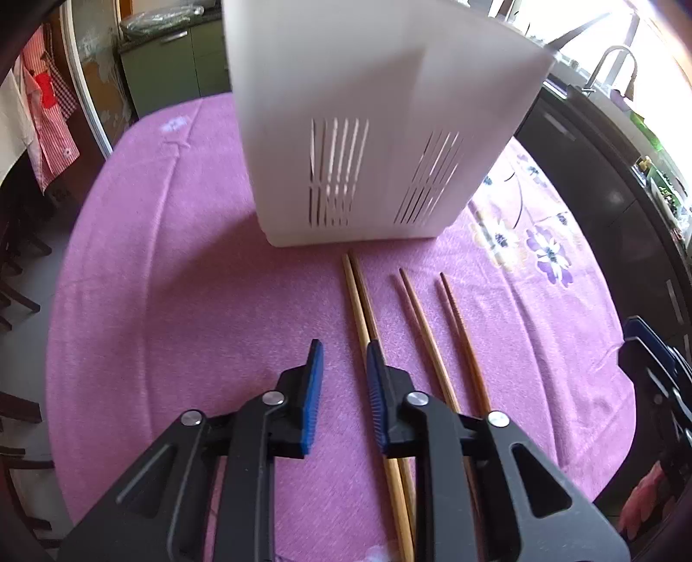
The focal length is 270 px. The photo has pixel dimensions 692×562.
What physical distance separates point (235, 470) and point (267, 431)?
1.8 centimetres

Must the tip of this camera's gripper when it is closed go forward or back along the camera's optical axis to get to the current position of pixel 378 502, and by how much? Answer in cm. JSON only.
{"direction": "back", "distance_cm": 2.0}

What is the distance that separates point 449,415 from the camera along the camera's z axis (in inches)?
2.65

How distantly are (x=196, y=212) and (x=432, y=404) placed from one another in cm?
20.3

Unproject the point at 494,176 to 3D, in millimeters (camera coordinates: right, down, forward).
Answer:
(172, -123, 251)

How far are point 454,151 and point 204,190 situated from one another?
19.0 centimetres

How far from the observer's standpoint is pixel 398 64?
0.07 meters

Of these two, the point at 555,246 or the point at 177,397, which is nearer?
the point at 177,397

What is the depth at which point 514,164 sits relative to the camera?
276 millimetres

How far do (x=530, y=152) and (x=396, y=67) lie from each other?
84.3cm

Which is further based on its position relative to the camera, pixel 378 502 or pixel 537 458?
pixel 378 502

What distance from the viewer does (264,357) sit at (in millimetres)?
142

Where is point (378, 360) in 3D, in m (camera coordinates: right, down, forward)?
(0.014, 0.030, 0.102)

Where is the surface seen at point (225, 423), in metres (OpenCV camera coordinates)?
(-0.037, 0.044, 0.069)

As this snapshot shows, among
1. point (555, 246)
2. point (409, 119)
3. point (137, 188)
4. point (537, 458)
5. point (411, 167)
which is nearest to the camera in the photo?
point (537, 458)

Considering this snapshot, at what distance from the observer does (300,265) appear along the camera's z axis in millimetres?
170

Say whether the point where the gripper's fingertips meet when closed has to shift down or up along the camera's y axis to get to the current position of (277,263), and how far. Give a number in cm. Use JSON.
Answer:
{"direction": "up", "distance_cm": 4.7}

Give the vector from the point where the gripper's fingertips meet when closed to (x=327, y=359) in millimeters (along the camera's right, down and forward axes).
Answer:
(-9, 8, 15)

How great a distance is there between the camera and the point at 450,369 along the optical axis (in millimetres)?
151

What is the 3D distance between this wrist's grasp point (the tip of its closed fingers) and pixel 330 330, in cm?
2.6

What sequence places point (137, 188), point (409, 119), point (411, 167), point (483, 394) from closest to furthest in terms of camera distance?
point (409, 119) → point (411, 167) → point (483, 394) → point (137, 188)

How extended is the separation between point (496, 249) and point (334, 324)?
15.3cm

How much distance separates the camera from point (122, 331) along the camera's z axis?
0.435 feet

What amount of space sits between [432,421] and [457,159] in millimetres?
121

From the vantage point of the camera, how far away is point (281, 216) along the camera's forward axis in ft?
0.47

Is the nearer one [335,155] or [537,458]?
[537,458]

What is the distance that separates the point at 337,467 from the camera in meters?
0.12
